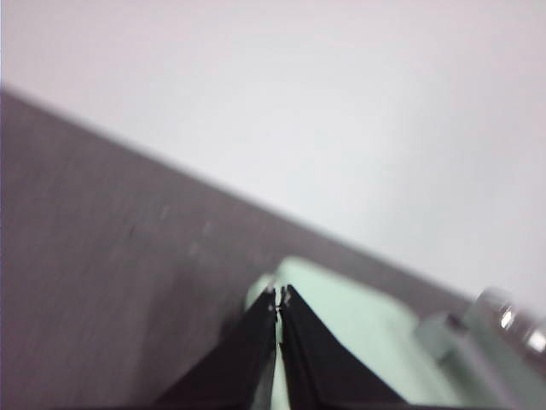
**Question:** I'd like the distance from the camera to the spot at pixel column 154, row 162. Answer in inches. Return JSON.
**Answer:** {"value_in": 26.7}

**Question:** Tell which is farther away: the spot at pixel column 107, row 138 or the spot at pixel column 337, row 380. Return JSON.
**Answer:** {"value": "spot at pixel column 107, row 138"}

**Question:** What's the z-distance of the spot at pixel column 81, row 114 from the camera, in inches? Return JSON.
**Answer:** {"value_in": 25.9}

**Question:** is the camera less than 10 inches away from the spot at pixel column 386, row 63
Return JSON.
**Answer:** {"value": false}

